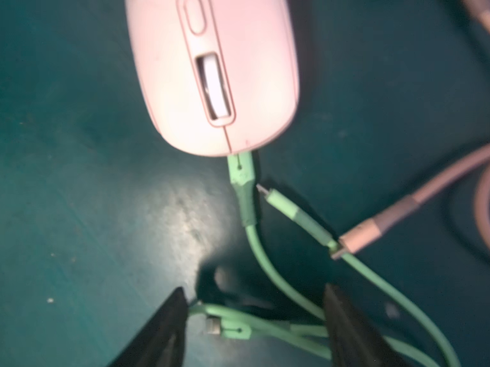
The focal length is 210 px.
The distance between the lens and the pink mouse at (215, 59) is 7.4 centimeters.
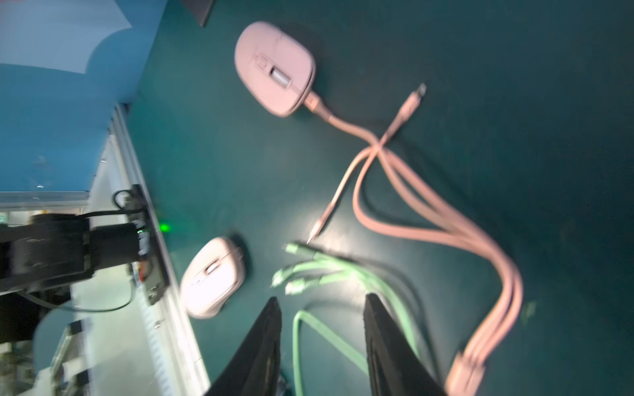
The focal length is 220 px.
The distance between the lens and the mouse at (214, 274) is 23.8 centimeters.
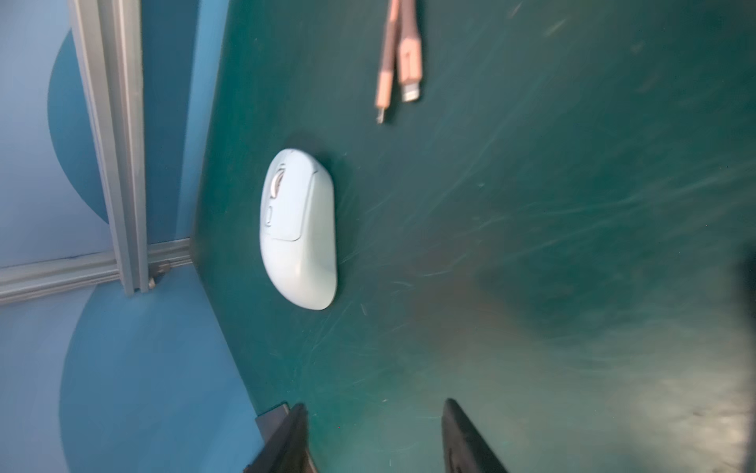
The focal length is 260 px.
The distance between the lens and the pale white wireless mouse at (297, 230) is 17.3 centimeters.
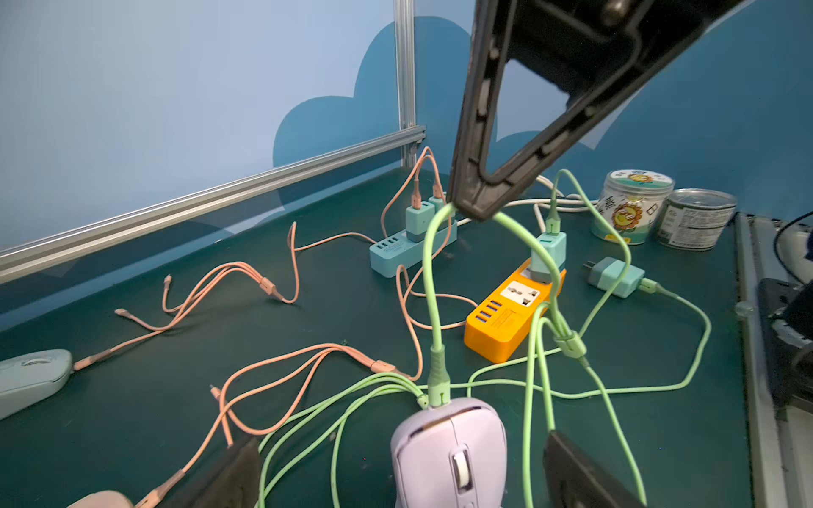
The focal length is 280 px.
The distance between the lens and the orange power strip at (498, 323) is 28.6 centimeters.
